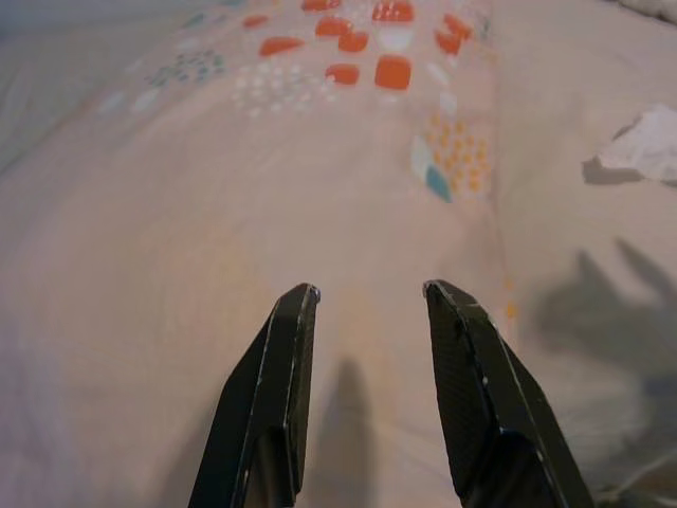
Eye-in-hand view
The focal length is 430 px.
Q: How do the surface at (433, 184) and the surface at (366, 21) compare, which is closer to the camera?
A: the surface at (433, 184)
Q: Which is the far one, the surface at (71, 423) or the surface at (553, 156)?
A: the surface at (553, 156)
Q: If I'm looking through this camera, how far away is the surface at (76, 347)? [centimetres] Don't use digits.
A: seventeen centimetres
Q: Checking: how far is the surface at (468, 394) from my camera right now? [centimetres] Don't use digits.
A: eight centimetres
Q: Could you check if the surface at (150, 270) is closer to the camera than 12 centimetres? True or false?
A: false
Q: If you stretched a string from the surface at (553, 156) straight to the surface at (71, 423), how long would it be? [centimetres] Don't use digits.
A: forty-three centimetres
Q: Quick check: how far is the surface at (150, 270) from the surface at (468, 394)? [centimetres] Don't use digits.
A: fifteen centimetres
